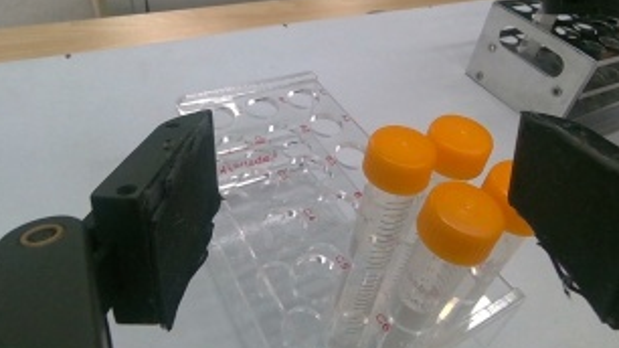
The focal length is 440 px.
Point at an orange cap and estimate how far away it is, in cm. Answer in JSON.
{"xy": [460, 219], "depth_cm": 11.1}
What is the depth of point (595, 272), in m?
0.075
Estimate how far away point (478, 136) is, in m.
0.140
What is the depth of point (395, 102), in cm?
36.8
